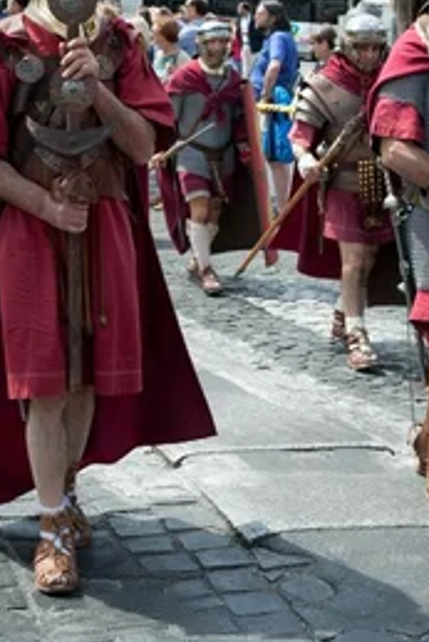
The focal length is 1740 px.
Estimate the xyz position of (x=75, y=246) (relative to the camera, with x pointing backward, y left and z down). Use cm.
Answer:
(-480, 38, -21)

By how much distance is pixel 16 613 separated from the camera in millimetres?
4606

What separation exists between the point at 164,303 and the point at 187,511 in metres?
0.71

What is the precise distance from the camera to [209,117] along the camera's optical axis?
34.9 ft

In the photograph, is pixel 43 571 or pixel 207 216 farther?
pixel 207 216

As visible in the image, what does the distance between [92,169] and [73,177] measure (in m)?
0.09

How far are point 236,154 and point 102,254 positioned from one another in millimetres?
5908

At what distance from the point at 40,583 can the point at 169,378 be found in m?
0.75

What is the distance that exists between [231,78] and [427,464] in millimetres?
5337

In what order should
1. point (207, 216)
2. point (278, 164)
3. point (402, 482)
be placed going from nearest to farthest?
point (402, 482) → point (207, 216) → point (278, 164)

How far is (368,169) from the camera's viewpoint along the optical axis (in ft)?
27.0

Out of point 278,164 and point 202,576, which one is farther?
point 278,164

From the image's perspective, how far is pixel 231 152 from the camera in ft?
35.0

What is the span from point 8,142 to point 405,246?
1621mm

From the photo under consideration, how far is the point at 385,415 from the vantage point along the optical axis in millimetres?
7212

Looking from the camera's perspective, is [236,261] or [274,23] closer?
[236,261]

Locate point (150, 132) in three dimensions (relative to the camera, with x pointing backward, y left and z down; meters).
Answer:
(-4.82, 0.18, -0.52)

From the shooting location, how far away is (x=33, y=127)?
4678mm

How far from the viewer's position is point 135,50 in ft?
16.2

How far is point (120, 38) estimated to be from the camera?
493cm

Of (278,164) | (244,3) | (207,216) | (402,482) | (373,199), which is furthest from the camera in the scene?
(244,3)

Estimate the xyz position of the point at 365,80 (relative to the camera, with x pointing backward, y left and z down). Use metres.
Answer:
(-8.53, -0.75, -1.19)

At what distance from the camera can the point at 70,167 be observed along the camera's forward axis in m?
4.72
